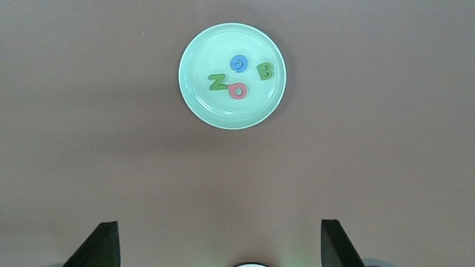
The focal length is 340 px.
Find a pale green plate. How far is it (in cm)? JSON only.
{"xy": [232, 74], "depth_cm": 65.0}
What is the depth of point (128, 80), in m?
0.666
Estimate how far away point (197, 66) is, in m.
0.649
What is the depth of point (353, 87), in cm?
65.2
